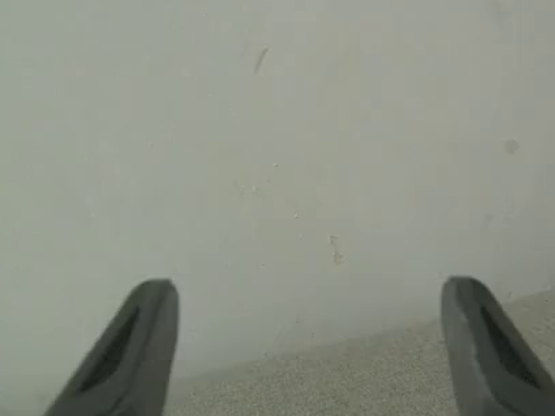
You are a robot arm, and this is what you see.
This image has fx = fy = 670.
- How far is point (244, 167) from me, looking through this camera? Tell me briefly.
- The photo places point (244, 167) at a depth of 40.3 cm.
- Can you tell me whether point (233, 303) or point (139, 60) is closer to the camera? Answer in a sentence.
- The nearer to the camera, of point (233, 303) and point (139, 60), is point (139, 60).
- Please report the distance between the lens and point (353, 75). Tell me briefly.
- The camera sees point (353, 75) at a depth of 38.8 cm.
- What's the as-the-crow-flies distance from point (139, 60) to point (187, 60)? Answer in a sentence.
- The segment joining point (139, 60) and point (187, 60) has a length of 2.6 cm.
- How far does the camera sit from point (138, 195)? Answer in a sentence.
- In this image, the depth of point (138, 195) is roughly 40.2 cm.
